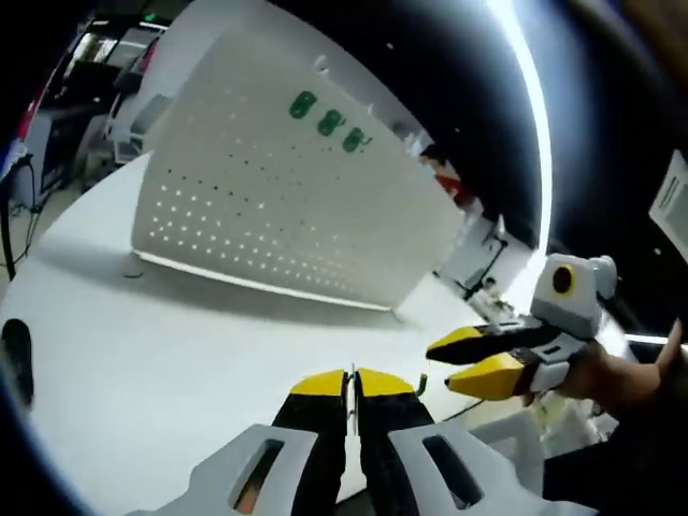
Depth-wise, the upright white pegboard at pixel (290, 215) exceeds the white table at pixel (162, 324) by 150 millimetres.
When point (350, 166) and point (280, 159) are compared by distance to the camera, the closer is point (280, 159).
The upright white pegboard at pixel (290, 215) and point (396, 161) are 218 millimetres apart.
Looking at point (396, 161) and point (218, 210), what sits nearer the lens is point (218, 210).
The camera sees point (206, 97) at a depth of 192 millimetres.
